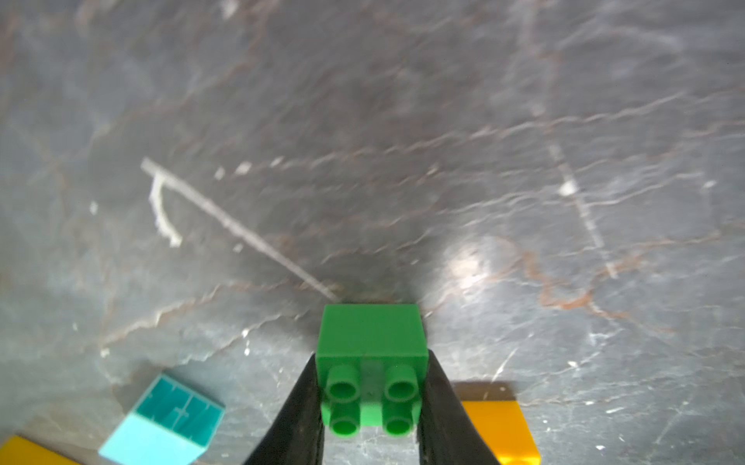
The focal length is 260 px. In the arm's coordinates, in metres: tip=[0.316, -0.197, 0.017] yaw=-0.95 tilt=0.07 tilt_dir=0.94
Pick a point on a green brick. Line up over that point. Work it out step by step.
Green brick: at (371, 346)
Spot straight below the gripper: (372, 369)
Gap right in the picture ≈ 0.001 m
Gap up in the picture ≈ 0.024 m
Picture right, in the arm's axes = (cos(yaw), sin(yaw)) = (cos(-0.95), sin(-0.95)) = (0.582, -0.813)
Picture up, in the arm's axes = (-sin(yaw), cos(yaw)) = (0.813, 0.582)
Move = gap right × picture right + gap up × picture up = 0.001 × (0.582, -0.813) + 0.024 × (0.813, 0.582) = (0.020, 0.013) m
Target = tip + move = (0.316, -0.197) + (0.020, 0.013) = (0.336, -0.184) m
Distance to move = √(0.020² + 0.013²) = 0.024 m
Lined up already (within 0.02 m)? 0.024 ≥ 0.02, so no
